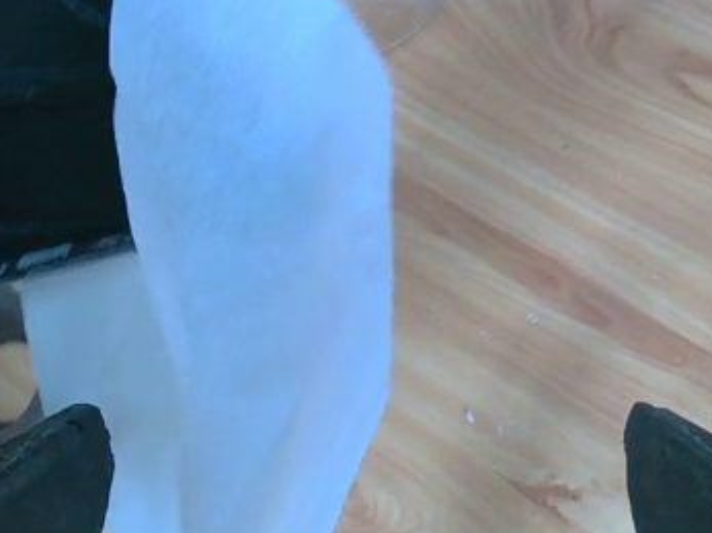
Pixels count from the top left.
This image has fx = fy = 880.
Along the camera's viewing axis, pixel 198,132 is 5 inches out.
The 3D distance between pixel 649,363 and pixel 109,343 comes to 8 inches.
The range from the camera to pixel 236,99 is 5 inches.
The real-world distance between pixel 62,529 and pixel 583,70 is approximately 10 inches.
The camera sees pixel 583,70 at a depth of 13 inches.
